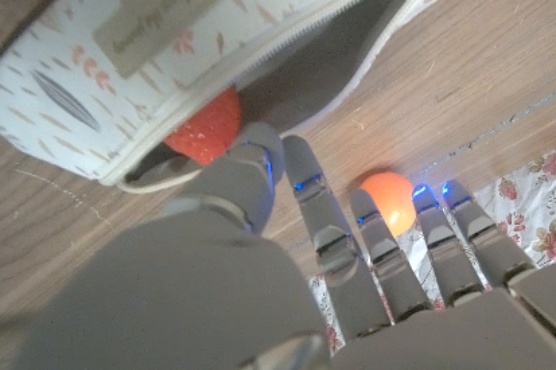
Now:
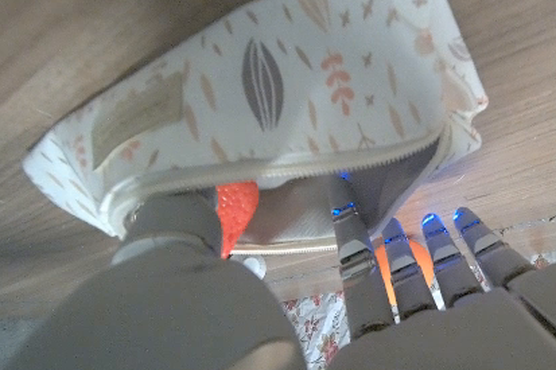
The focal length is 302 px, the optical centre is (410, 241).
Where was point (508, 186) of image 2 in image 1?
[473, 74]
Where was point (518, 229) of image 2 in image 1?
[480, 142]
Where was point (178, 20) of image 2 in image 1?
out of view
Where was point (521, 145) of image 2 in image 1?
[483, 9]
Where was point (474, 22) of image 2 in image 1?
out of view
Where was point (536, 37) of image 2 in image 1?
out of view
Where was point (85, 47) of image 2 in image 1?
out of view
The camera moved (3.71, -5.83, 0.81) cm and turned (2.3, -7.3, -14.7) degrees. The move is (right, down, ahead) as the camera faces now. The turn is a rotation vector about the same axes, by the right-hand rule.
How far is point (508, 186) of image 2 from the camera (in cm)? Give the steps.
Same point in image 1: (473, 74)
Lens distortion: small, but non-square pixels can throw off triangulation
Depth by eye ~ 24.6 cm
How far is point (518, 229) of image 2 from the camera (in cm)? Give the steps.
Same point in image 1: (480, 142)
Lens distortion: small, but non-square pixels can throw off triangulation
Depth by eye ~ 38.5 cm
